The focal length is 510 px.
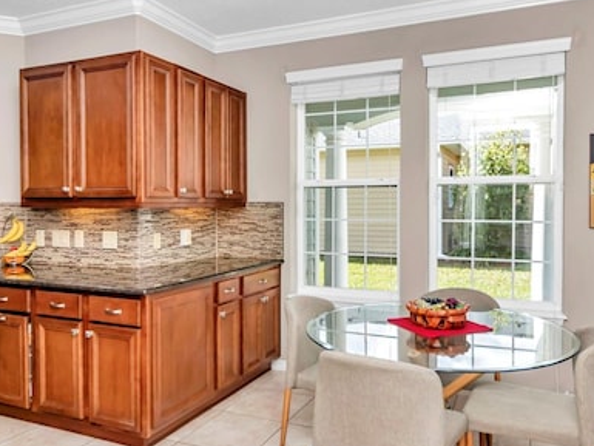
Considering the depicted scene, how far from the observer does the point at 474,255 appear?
3.59 metres

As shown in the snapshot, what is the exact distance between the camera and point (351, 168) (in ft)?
13.3

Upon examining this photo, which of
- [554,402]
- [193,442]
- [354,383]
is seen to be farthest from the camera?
[193,442]

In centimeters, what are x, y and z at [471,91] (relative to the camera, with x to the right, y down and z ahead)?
(124, -93, 359)

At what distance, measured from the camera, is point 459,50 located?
354 centimetres

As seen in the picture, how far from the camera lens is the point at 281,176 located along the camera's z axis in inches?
165

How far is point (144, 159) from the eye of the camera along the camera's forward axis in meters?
3.26

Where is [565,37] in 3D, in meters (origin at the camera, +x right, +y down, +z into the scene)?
(1.73, -1.19, 3.26)

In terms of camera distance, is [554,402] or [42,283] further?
[42,283]

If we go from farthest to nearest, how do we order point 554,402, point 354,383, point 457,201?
point 457,201 > point 554,402 > point 354,383

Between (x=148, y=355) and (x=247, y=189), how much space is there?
1833 millimetres

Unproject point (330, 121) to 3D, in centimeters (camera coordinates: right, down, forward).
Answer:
(28, -82, 414)

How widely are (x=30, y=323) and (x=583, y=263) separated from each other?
350 cm

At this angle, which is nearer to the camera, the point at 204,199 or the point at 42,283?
the point at 42,283

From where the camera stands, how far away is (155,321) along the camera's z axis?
2.89 m

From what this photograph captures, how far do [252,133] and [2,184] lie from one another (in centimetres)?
192

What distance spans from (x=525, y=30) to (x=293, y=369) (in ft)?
8.69

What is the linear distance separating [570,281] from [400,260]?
1135mm

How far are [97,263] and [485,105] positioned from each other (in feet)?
9.75

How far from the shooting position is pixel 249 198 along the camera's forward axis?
14.2 feet

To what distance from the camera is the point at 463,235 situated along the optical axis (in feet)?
11.9

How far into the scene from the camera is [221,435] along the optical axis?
3039mm

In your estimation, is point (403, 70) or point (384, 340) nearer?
point (384, 340)
